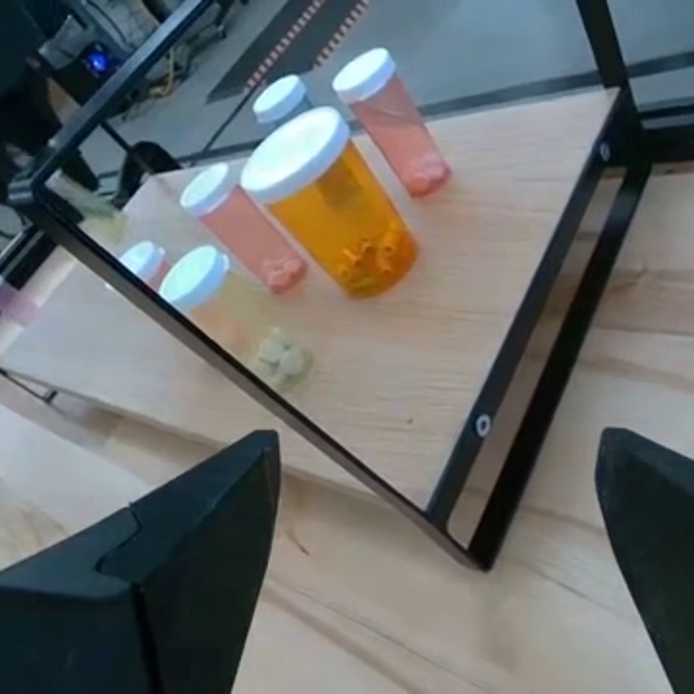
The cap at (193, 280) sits 0.134 metres from the gripper's fingertips.
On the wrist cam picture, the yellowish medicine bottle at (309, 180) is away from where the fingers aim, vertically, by 0.034 metres up.
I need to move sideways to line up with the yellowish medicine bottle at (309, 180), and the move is 0.032 metres to the left.
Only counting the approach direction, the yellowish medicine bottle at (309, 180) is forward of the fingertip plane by 0.129 metres.
